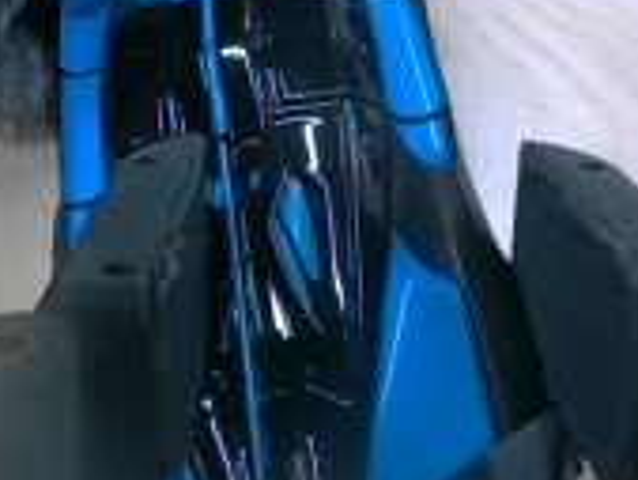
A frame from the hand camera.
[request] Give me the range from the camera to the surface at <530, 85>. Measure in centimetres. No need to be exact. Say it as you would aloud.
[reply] fourteen centimetres
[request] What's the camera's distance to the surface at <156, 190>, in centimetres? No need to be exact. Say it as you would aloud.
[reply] eight centimetres
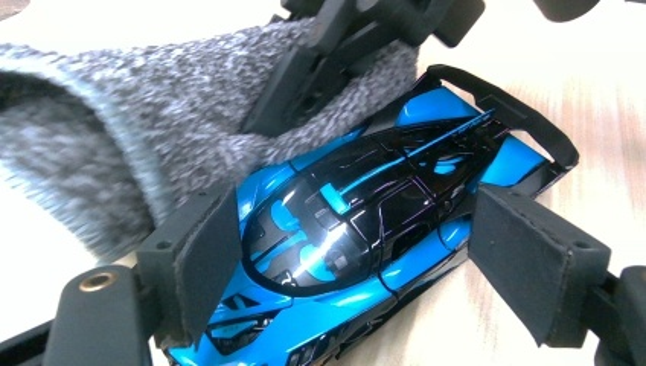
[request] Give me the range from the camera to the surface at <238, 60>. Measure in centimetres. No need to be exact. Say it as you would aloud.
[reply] eleven centimetres
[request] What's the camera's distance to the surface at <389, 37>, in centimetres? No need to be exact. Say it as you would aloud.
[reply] nine centimetres
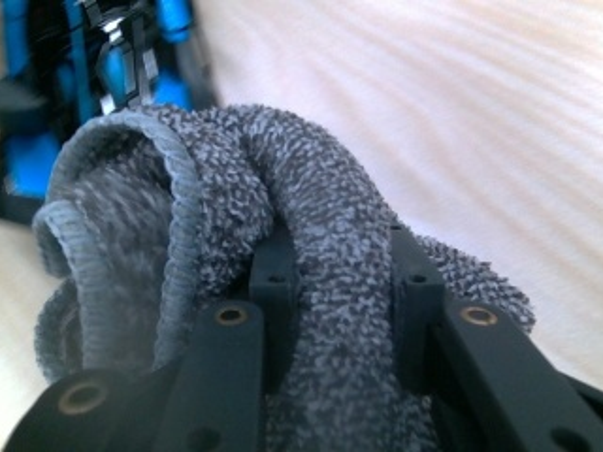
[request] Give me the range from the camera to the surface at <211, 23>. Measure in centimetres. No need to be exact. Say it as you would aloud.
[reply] sixteen centimetres
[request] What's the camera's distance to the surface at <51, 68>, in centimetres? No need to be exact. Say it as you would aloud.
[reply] twelve centimetres
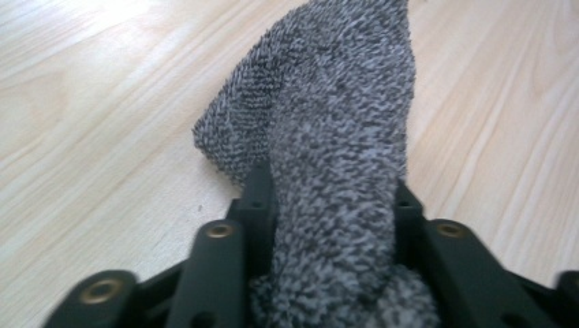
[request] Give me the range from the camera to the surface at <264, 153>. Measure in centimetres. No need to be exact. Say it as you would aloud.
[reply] ten centimetres
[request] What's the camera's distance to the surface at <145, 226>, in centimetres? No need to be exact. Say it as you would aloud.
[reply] eleven centimetres
